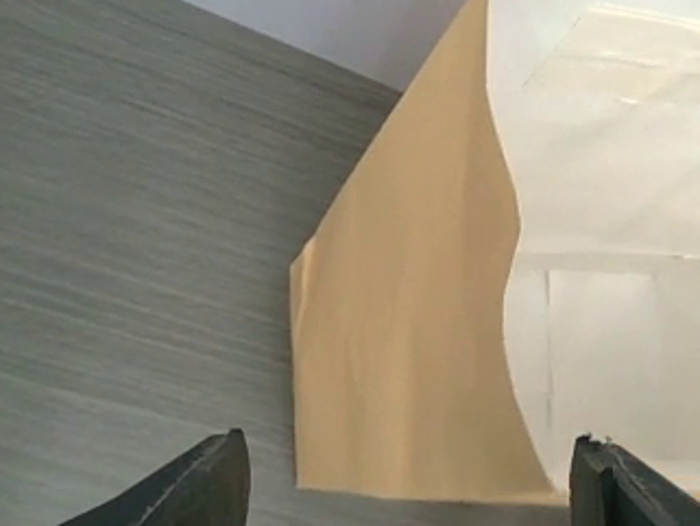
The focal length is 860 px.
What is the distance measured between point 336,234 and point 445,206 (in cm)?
12.0

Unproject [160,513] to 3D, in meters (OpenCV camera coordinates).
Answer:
(-0.023, 0.031, 0.103)

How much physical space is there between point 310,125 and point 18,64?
0.14m

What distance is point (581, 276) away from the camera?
467 mm

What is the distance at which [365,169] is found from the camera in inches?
11.03

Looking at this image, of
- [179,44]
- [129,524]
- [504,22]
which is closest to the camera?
[129,524]

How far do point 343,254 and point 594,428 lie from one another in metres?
0.22

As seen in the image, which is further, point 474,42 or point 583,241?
point 583,241

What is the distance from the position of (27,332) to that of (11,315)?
0.01 metres

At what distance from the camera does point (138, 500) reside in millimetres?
111

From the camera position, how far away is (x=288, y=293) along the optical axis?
43.2cm

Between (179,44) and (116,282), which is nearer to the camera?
(116,282)

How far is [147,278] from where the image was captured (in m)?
0.42

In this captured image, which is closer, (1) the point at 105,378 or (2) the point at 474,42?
(2) the point at 474,42

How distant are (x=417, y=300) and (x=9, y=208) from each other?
0.26 metres

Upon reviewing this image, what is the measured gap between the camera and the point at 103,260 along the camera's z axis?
414mm

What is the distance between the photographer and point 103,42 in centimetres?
43.6

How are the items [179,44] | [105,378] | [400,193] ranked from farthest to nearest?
[179,44] > [105,378] > [400,193]

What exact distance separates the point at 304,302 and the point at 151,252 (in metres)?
0.09

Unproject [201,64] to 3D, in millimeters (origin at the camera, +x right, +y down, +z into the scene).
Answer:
(-72, -97, 445)

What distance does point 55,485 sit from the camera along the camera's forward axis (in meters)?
0.39

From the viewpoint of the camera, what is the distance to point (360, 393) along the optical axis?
11.18 inches

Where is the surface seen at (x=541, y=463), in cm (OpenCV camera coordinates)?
(3.6, 3.7, 15.4)
